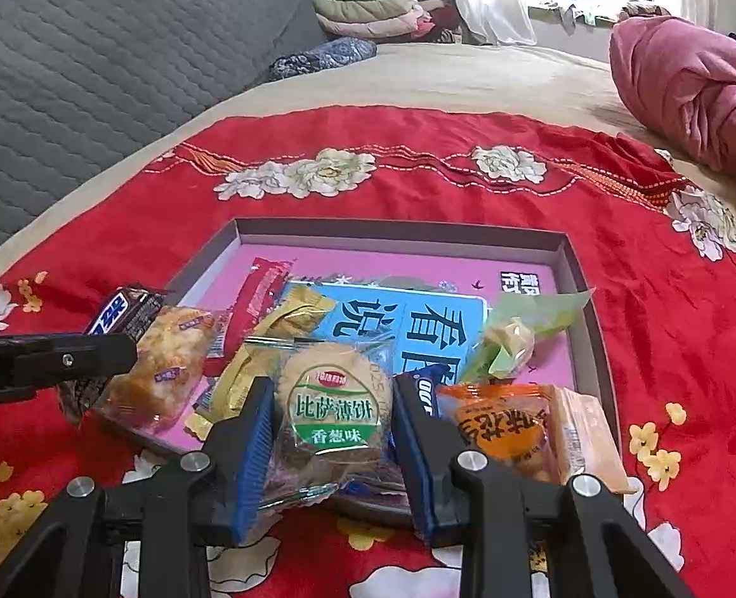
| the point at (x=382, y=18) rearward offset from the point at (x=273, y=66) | 33.7 centimetres. |
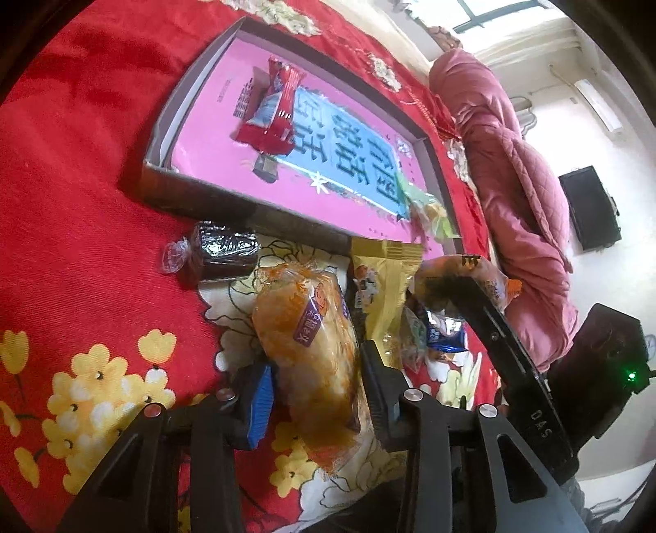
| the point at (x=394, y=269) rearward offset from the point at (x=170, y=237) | 3.2 centimetres. |
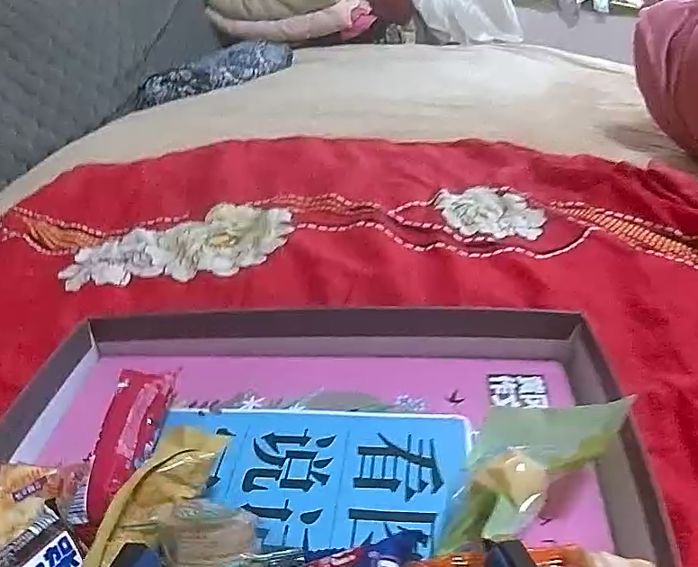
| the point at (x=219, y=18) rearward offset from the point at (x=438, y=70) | 50.1 centimetres. |
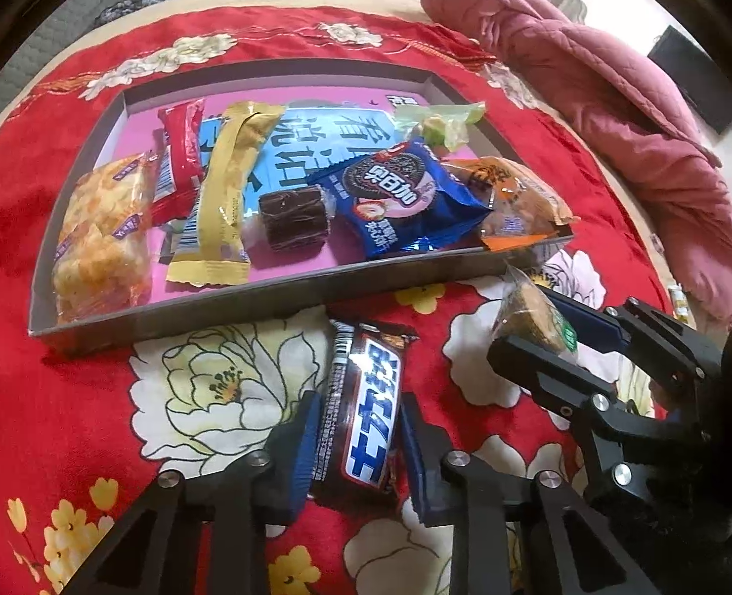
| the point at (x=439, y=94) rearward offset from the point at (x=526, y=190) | 9.1 centimetres. |
